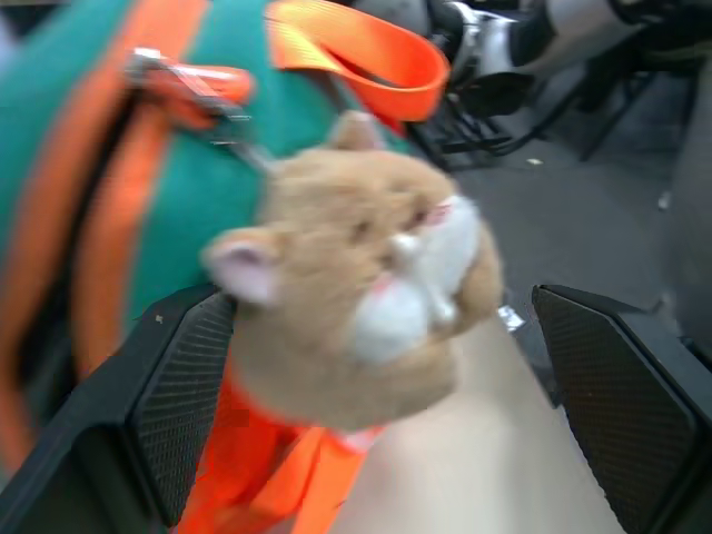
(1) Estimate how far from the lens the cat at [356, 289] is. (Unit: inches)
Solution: 3.9 in
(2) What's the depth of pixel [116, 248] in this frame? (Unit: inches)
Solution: 3.8 in
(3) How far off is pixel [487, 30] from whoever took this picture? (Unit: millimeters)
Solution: 343 mm
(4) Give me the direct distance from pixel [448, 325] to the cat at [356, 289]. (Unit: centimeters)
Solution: 2.9 cm
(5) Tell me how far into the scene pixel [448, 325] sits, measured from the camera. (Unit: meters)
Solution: 0.112 m
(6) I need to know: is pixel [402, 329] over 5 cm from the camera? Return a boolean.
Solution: true
